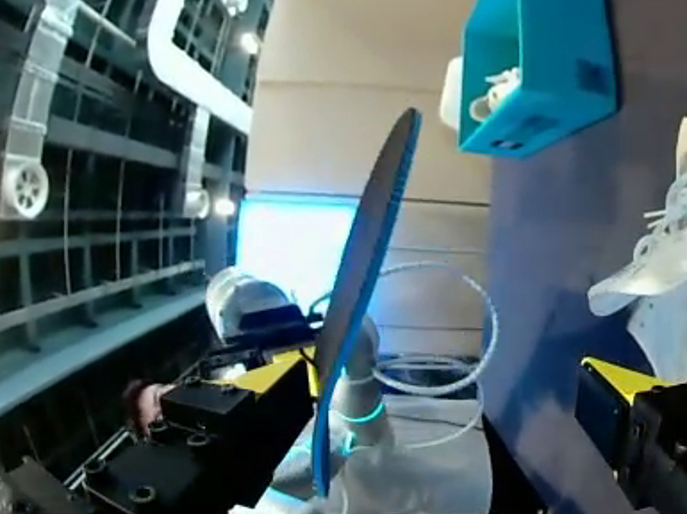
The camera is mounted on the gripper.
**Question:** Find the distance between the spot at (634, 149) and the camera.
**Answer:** About 0.3 m.

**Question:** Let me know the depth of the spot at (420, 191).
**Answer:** About 2.0 m.

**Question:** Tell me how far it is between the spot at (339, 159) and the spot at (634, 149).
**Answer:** About 1.8 m.

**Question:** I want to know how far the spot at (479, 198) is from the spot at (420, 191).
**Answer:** About 0.3 m.

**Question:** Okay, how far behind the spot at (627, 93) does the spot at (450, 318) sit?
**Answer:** About 1.8 m.

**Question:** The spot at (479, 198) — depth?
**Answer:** About 2.0 m.

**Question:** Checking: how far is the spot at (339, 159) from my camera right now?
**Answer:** About 2.0 m.

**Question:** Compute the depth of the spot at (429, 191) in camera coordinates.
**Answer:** About 2.0 m.

